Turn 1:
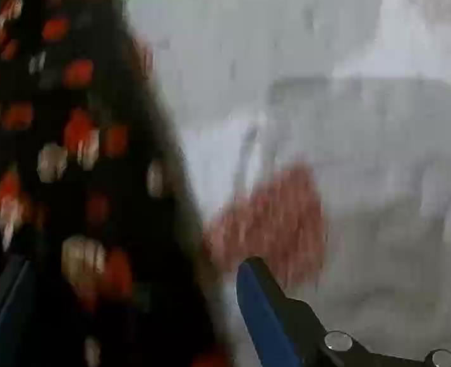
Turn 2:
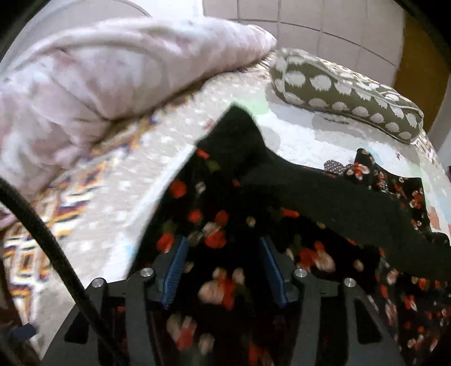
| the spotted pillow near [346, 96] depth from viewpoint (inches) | 9.6 |
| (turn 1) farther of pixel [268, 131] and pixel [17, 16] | pixel [17, 16] |
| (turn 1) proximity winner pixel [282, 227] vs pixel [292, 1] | pixel [282, 227] |
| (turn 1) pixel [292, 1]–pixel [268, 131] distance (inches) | 2.7 |
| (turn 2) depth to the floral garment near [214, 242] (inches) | 5.1 |
